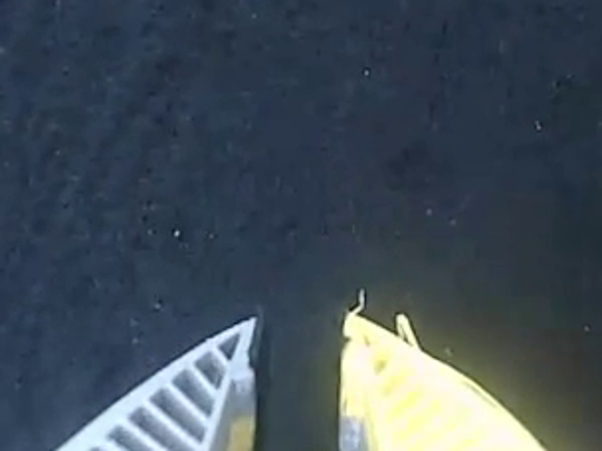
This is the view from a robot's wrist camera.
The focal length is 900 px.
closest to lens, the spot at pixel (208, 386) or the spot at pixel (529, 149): The spot at pixel (208, 386)
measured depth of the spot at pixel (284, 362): 156 mm
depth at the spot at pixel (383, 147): 167 mm
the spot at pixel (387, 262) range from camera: 161 mm
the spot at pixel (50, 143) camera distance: 165 mm
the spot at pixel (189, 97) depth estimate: 168 mm
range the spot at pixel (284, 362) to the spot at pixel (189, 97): 52 mm
